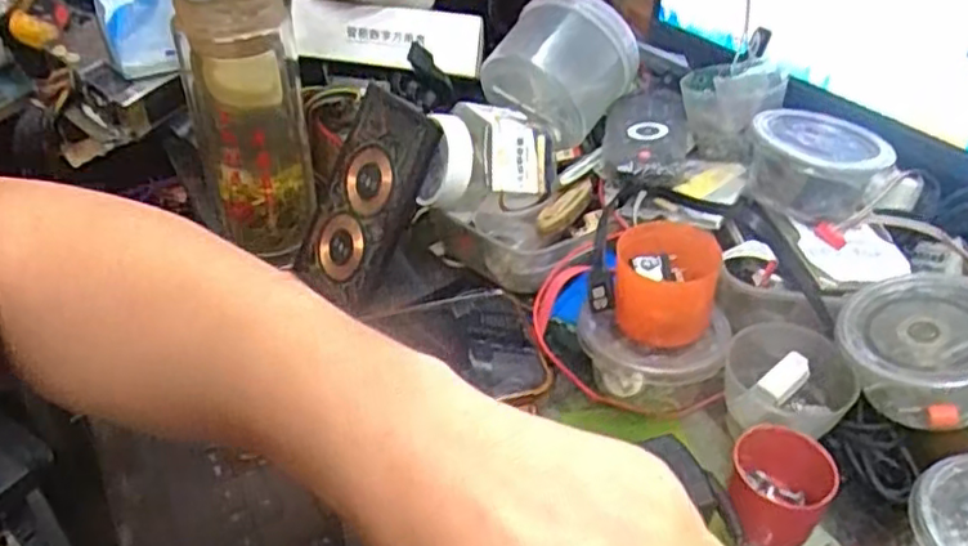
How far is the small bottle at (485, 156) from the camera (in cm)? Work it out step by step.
Opposite edges: (428, 163), (555, 163)
Physical span ≈ 7.5 cm
Apparent span = 555 − 428 = 127 px
Focal length ≈ 780 px
Distance = focal length × physical span / apparent span = 780 × 7.5 / 127 = 46.1 cm
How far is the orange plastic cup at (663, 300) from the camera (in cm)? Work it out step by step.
Opposite edges: (668, 220), (668, 348)
Physical span ≈ 6.8 cm
Apparent span = 348 − 220 = 128 px
Distance = focal length × physical span / apparent span = 780 × 6.8 / 128 = 41.4 cm
